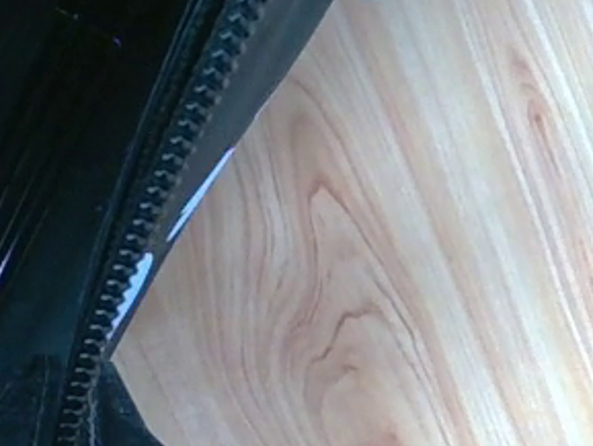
(1) Please tell me the depth of the spot at (259, 377) as seen from the camera. In mm, please. No need to be exact.
Solution: Approximately 272 mm.
(2) From this vantage point, how far off is the spot at (583, 243) (mm)? No need to be exact.
Solution: Approximately 296 mm.
(3) How far is the spot at (294, 169) from me, looking through this camera (mm)? No need to be exact.
Solution: Approximately 271 mm.
(4) Give me the depth of the spot at (11, 317). In mm, please. No need to be exact.
Solution: Approximately 246 mm.
(5) Depth to the spot at (249, 440), please. In mm, please. No need to be exact.
Solution: Approximately 272 mm.
(6) What is the depth value of the spot at (183, 434) (mm)? No need to be exact.
Solution: Approximately 267 mm.
(7) Quick one: depth of the spot at (169, 360) (mm)? No need to be exact.
Solution: Approximately 264 mm.
